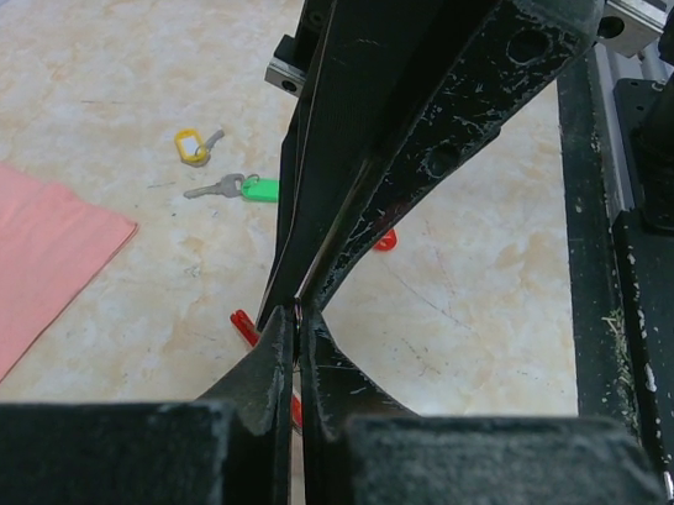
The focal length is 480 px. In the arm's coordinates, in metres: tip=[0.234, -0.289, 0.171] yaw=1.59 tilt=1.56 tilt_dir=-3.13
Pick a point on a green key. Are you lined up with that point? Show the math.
Green key: pixel (258, 190)
Where the gripper would land if it went straight down: (326, 471)
Gap right in the image ≈ -0.048 m
Gap up in the image ≈ 0.218 m
Image right, in the arm's axes = (cos(yaw), sin(yaw)) = (cos(1.59), sin(1.59)) = (-0.019, 1.000)
Image up, in the arm's axes = (-sin(yaw), cos(yaw)) = (-1.000, -0.019)
Move = gap right × image right + gap up × image up = -0.048 × (-0.019, 1.000) + 0.218 × (-1.000, -0.019) = (-0.217, -0.052) m
Target = tip + move = (0.234, -0.289) + (-0.217, -0.052) = (0.017, -0.341) m
Distance to move = √((-0.217)² + (-0.052)²) = 0.223 m
Lined up (within 0.02 m)? 0.223 ≥ 0.02, so no
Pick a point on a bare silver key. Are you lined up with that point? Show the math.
Bare silver key: pixel (228, 188)
Where the gripper would land if it went straight down: (326, 471)
Gap right in the image ≈ -0.074 m
Gap up in the image ≈ 0.225 m
Image right, in the arm's axes = (cos(yaw), sin(yaw)) = (cos(1.59), sin(1.59)) = (-0.019, 1.000)
Image up, in the arm's axes = (-sin(yaw), cos(yaw)) = (-1.000, -0.019)
Move = gap right × image right + gap up × image up = -0.074 × (-0.019, 1.000) + 0.225 × (-1.000, -0.019) = (-0.224, -0.078) m
Target = tip + move = (0.234, -0.289) + (-0.224, -0.078) = (0.010, -0.367) m
Distance to move = √((-0.224)² + (-0.078)²) = 0.237 m
Lined up (within 0.02 m)? 0.237 ≥ 0.02, so no
